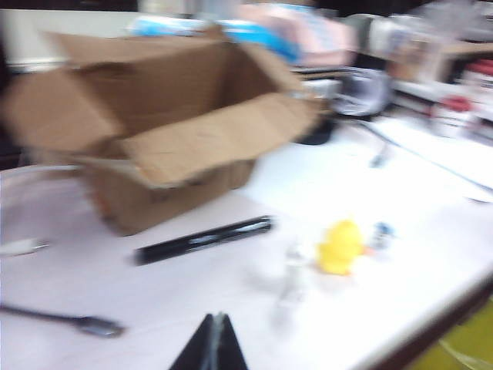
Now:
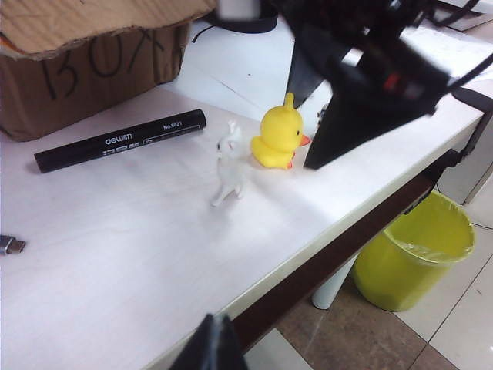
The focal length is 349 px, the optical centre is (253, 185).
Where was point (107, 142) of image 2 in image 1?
[191, 241]
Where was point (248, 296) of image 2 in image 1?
out of view
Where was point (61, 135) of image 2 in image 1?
[153, 232]
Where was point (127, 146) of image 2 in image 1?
[207, 245]
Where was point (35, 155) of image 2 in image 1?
[136, 250]
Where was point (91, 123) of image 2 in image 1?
[177, 222]
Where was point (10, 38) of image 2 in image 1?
[148, 171]
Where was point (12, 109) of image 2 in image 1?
[123, 211]
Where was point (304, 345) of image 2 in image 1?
out of view
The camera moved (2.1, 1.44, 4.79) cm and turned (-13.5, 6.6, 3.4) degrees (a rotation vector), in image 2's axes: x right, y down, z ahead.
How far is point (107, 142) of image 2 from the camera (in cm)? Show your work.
Same point in image 1: (191, 241)
Lens distortion: small
With the camera's turn undone = (191, 241) rotated by (13.5, -6.6, -3.4) degrees = (150, 163)
Shift in x = 150 − 107 = 43 px
Pixels from centre = 150 − 253 = -103 px
Depth = (focal length × move right − pixels from centre × move ahead) / shift = (349 × 2.1 − (-103) × 4.79) / 43 = (732.9 − (-493.37)) / 43 = 1226.27 / 43 = 28.5 cm
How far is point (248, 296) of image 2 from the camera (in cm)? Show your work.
Same point in image 1: out of view, so can't triangulate
Estimated depth ≈ 21.5 cm
